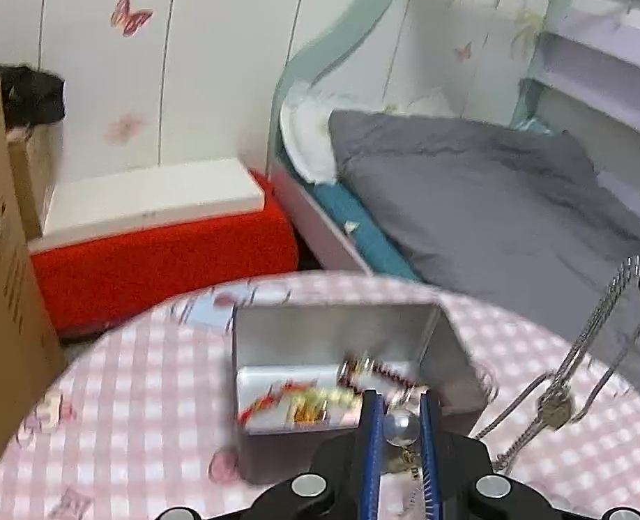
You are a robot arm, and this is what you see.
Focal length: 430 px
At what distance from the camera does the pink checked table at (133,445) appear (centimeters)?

About 24.1 centimeters

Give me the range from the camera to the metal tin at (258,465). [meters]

About 0.215 meters

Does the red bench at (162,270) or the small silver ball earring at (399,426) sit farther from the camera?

The red bench

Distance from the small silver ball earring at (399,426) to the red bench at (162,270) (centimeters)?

About 109.6 centimeters

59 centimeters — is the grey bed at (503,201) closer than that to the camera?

No

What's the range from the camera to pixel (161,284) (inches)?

About 44.7 inches

